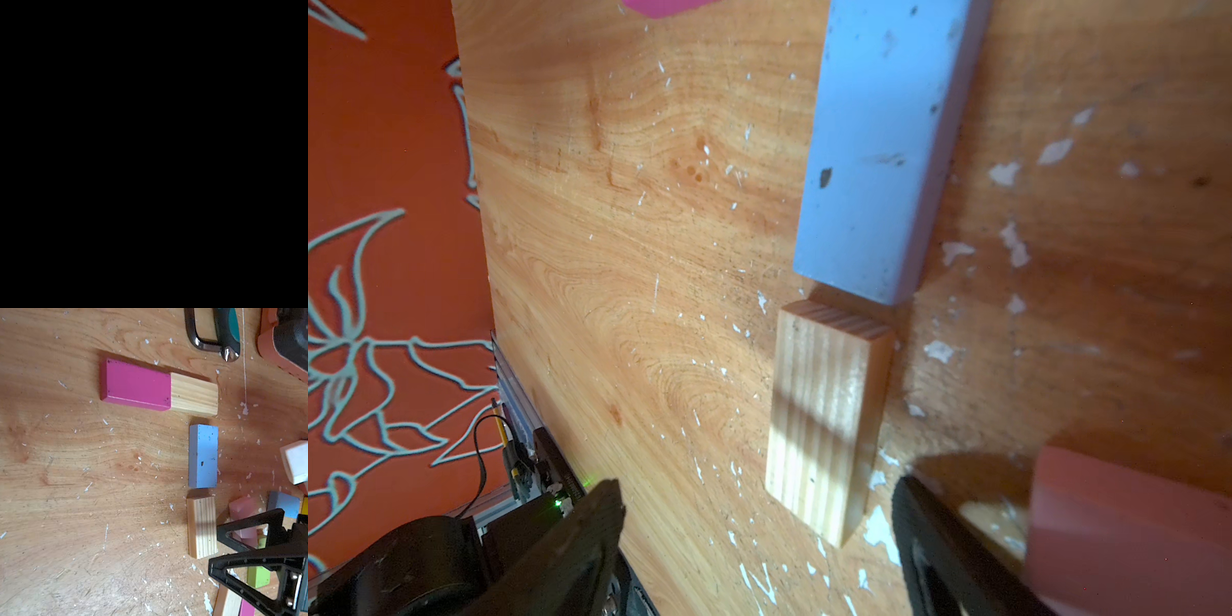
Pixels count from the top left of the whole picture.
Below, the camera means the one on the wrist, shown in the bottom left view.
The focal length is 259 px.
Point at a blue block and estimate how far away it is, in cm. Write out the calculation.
Location: (202, 456)
Opposite edges: (188, 456), (218, 456)
Span in the image = 218 − 188 = 30 px
Physical span ≈ 3.1 cm
Distance from the camera = focal length × physical span / span in the image = 259 × 3.1 / 30 = 26.8 cm
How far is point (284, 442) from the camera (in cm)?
36.7
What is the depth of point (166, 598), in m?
0.27
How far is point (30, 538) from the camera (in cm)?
18.7
